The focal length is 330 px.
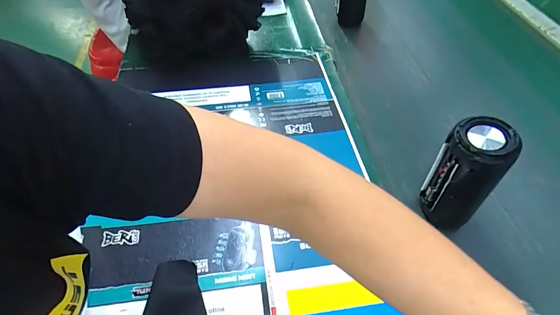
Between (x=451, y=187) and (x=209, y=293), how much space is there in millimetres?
284

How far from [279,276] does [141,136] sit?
25.2 cm

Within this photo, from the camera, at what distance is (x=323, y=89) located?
56.0cm

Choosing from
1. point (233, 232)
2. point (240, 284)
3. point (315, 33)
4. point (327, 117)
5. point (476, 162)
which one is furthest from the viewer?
point (315, 33)

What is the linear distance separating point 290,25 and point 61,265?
594 mm

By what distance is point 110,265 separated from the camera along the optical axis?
0.362 metres

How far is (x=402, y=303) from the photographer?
24.2cm

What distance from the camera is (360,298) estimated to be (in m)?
0.348

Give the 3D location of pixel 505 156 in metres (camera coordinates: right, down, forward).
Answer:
(0.213, -0.001, 0.312)

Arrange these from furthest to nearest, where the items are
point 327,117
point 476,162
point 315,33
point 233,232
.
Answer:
point 315,33 > point 327,117 > point 233,232 > point 476,162

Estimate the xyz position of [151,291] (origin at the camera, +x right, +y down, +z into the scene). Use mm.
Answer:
(-135, 141, 345)

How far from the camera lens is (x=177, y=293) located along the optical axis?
0.344 metres

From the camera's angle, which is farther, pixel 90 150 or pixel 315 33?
pixel 315 33

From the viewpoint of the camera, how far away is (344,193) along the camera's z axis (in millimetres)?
230

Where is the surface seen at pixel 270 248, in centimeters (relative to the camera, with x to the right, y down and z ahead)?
(-1.2, 10.7, 38.4)

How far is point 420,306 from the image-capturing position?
23.2cm

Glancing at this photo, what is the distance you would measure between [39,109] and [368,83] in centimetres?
51.9

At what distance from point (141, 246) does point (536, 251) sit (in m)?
0.492

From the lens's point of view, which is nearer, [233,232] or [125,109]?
[125,109]

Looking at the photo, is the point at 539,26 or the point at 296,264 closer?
the point at 296,264

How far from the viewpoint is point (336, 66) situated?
1.988ft

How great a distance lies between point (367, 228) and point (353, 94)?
1.205 feet

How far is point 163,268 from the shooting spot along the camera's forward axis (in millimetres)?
358
